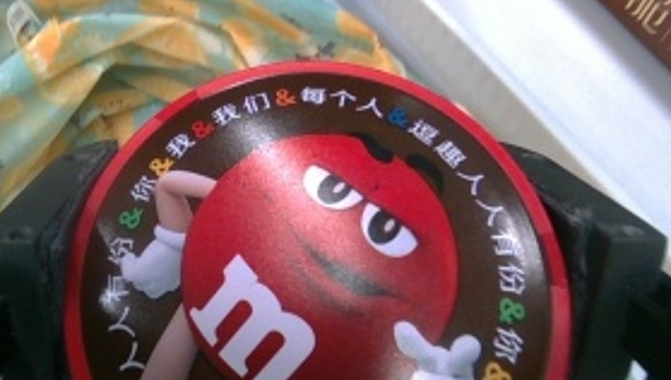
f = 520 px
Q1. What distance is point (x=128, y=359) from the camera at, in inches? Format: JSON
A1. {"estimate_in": 3}

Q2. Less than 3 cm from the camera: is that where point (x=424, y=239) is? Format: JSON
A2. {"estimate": false}

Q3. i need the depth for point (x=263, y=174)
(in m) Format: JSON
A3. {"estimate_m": 0.07}

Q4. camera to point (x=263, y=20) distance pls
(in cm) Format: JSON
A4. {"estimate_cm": 18}

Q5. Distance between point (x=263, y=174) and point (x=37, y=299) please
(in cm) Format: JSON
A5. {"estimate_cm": 3}

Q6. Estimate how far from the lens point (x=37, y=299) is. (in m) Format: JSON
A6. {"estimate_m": 0.06}

